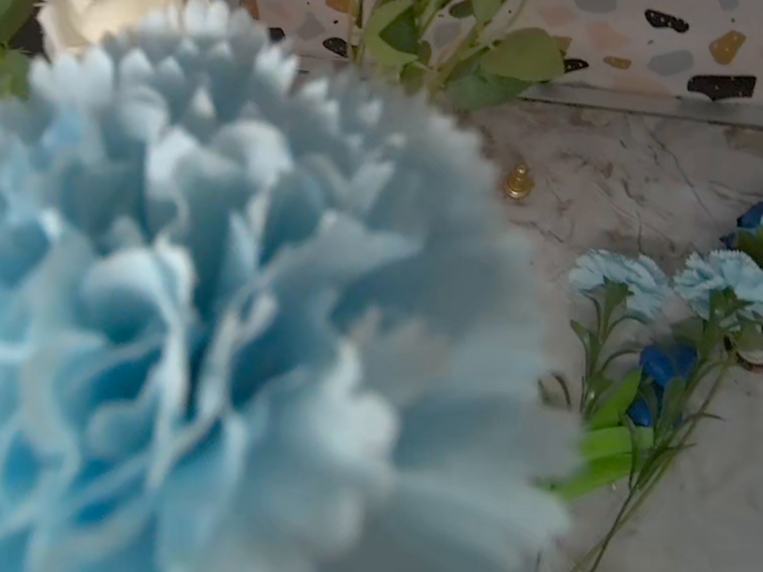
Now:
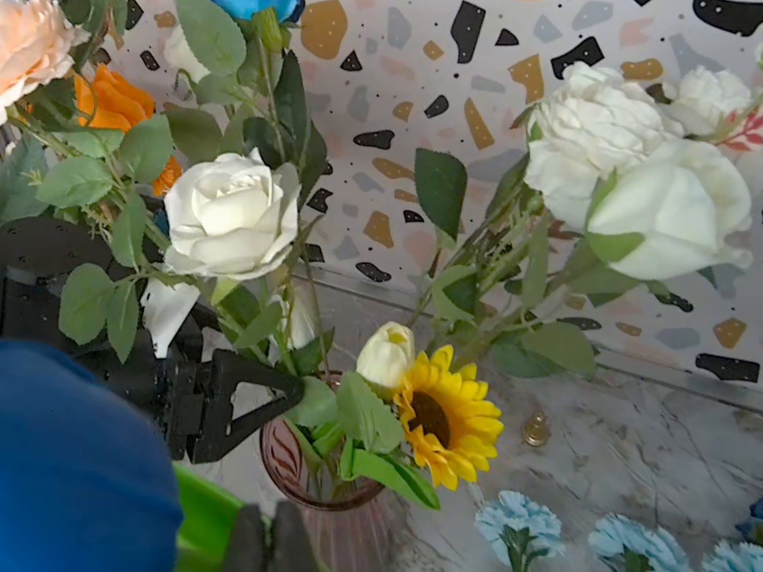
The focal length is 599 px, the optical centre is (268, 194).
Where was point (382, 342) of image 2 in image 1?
moved
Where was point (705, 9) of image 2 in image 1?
out of view
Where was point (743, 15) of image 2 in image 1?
out of view
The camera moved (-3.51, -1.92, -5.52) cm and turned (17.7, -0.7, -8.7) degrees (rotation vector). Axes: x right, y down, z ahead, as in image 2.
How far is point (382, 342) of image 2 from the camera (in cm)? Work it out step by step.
Match in image 1: it moved, so can't triangulate
Depth by eye ≈ 34.6 cm
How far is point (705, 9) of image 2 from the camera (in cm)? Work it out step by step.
Match in image 1: out of view, so can't triangulate
Depth by eye ≈ 47.3 cm
